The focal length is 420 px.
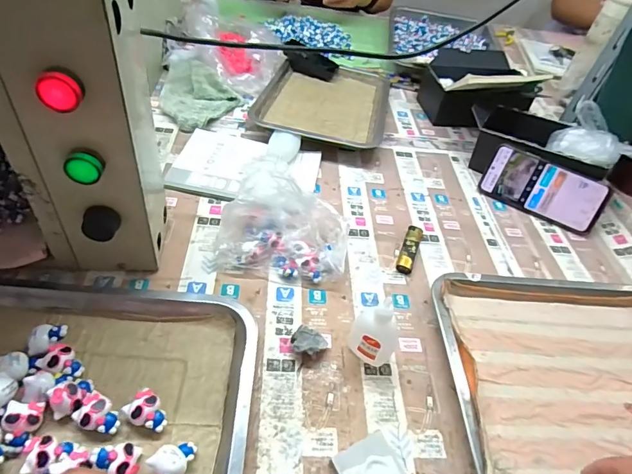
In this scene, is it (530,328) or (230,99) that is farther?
(230,99)

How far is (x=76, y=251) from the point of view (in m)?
0.429

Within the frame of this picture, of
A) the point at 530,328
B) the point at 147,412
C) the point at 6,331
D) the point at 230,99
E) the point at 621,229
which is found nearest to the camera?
the point at 147,412

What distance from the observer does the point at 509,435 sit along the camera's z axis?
38.4 centimetres

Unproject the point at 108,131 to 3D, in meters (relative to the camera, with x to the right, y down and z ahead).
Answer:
(-0.166, -0.084, 0.336)

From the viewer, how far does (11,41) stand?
0.287m

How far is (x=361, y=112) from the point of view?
2.402 ft

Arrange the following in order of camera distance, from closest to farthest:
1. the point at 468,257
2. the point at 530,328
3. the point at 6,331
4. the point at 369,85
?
the point at 6,331 → the point at 530,328 → the point at 468,257 → the point at 369,85

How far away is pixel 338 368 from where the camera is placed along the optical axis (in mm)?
408

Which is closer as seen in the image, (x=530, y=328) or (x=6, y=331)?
(x=6, y=331)

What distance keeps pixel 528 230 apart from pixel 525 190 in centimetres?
6.3

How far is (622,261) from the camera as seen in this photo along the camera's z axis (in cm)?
56.6

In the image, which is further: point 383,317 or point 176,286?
point 176,286

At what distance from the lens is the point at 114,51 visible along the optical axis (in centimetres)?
29.1

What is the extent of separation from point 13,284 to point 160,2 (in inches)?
21.54

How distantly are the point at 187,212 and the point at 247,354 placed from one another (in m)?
0.224

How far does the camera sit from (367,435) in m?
0.366

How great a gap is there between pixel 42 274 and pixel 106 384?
0.152 meters

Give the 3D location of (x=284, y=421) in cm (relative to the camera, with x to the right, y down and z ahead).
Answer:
(-2.8, 16.0, 36.5)

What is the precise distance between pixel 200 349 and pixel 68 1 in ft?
0.955

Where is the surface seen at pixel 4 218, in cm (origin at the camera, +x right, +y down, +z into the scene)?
(-34.1, -2.0, 46.0)

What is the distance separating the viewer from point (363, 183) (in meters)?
0.617

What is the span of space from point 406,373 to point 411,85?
2.011ft
